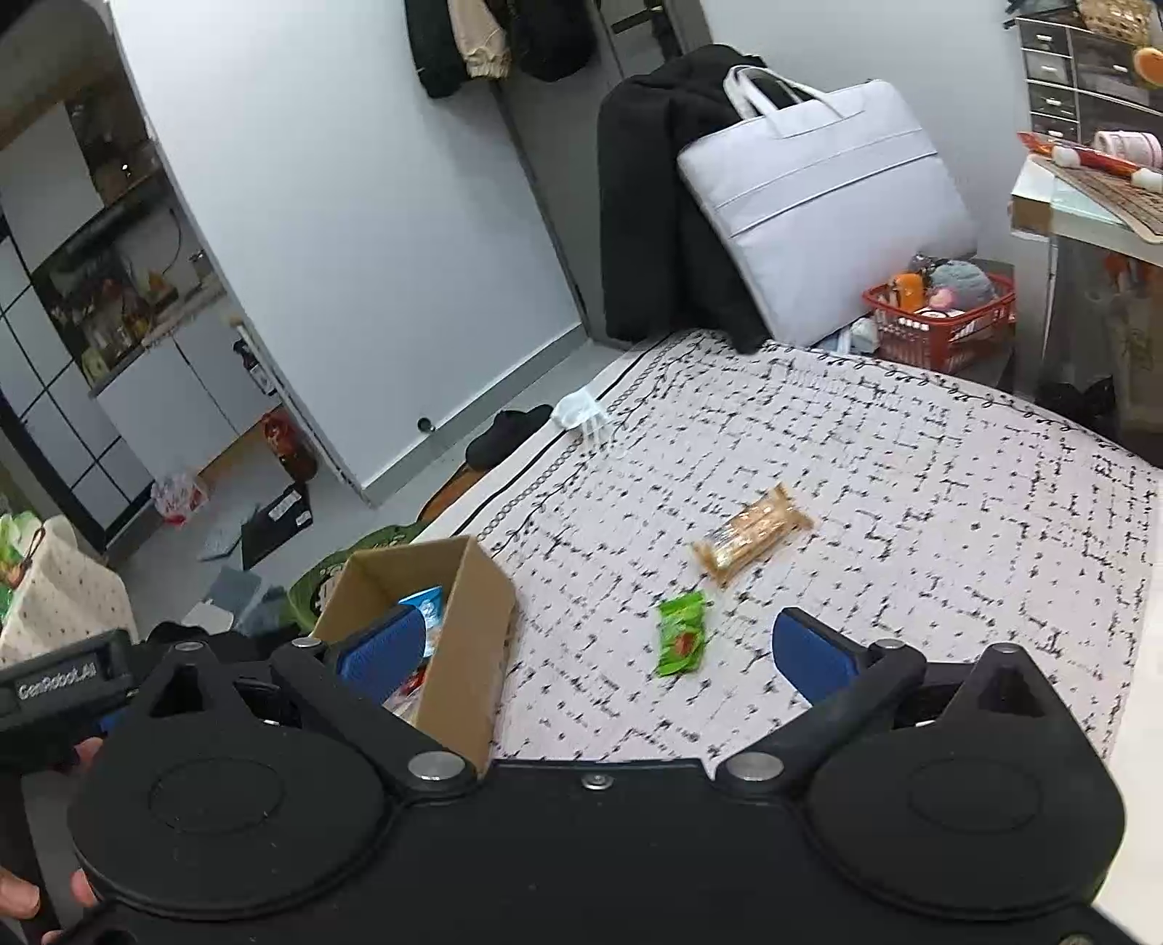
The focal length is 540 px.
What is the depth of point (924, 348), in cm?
50.4
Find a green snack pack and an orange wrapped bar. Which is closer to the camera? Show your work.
Green snack pack: at (682, 634), depth ≈ 38.4 cm
Orange wrapped bar: at (749, 534), depth ≈ 42.7 cm
Comparison: 38.4 < 42.7
Closer: green snack pack
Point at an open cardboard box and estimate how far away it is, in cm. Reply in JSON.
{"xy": [473, 618], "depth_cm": 40.6}
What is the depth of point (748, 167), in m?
0.553
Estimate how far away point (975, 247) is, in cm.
59.4
